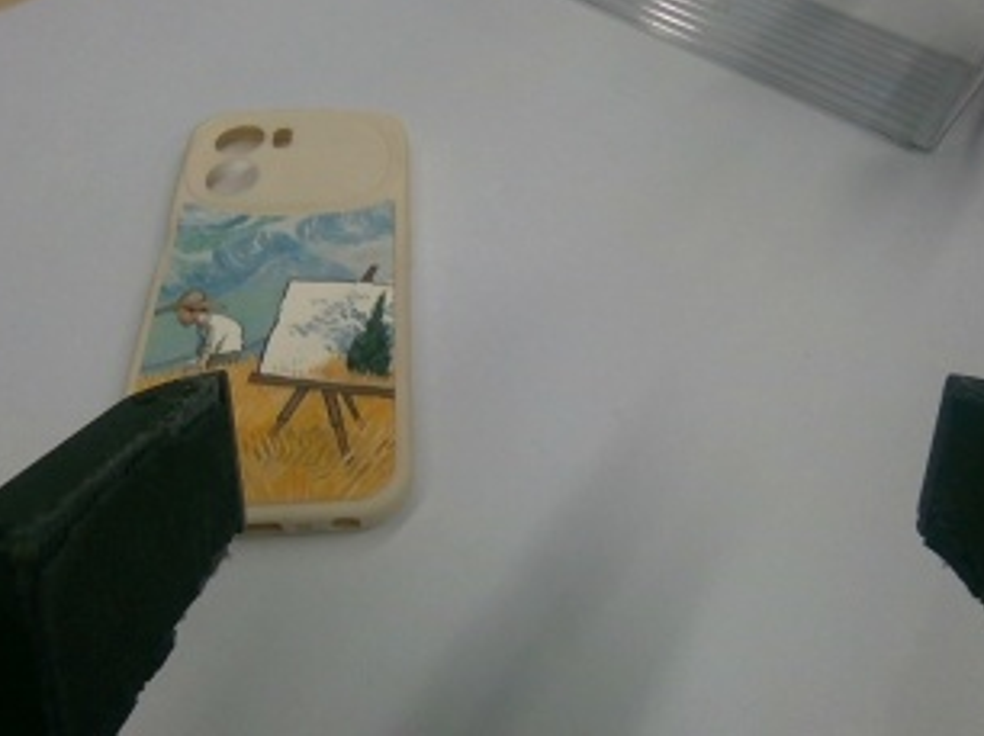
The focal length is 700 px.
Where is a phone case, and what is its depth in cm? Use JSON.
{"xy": [278, 297], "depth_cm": 22.6}
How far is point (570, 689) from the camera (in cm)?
17.7
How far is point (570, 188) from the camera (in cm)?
28.1
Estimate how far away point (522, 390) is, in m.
0.225
